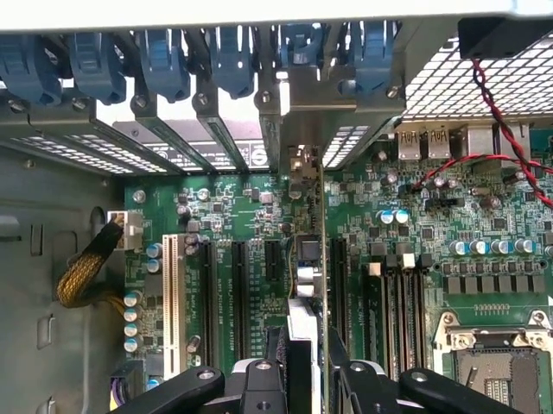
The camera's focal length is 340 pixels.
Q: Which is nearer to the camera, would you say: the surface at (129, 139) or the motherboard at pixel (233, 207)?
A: Pretty sure it's the surface at (129, 139).
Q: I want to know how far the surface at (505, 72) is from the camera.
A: Approximately 129 mm.
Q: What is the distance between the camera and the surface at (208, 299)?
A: About 214 mm from the camera.
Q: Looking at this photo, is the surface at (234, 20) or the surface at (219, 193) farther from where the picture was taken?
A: The farther one is the surface at (219, 193).
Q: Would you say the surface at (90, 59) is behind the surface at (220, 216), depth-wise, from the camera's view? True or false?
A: false
